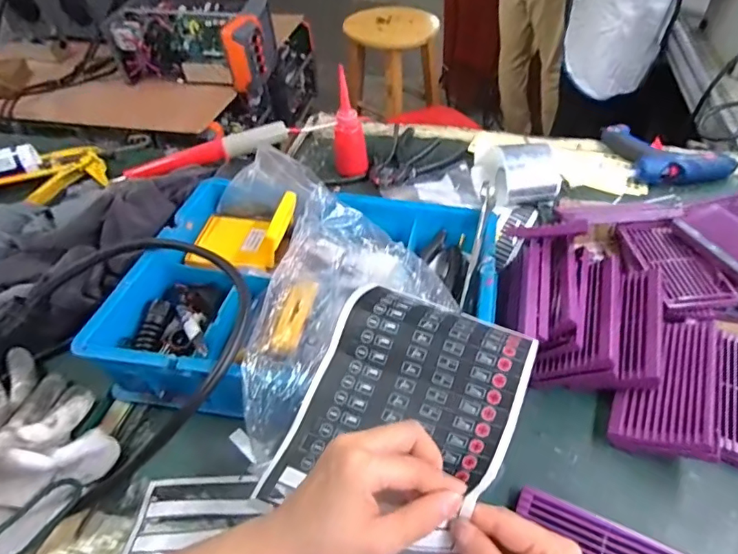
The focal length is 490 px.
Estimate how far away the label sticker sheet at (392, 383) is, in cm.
39.7
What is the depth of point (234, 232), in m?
0.549
